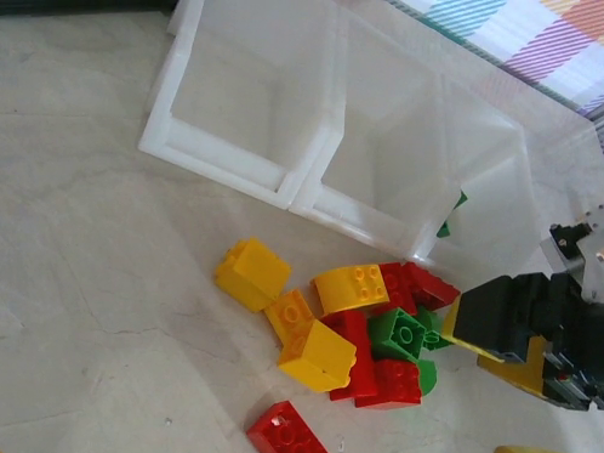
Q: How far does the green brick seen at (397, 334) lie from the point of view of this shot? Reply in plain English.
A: 36.7cm.
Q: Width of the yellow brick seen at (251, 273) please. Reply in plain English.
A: Looks like 4.7cm.
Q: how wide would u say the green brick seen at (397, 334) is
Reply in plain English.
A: Just about 4.4cm.
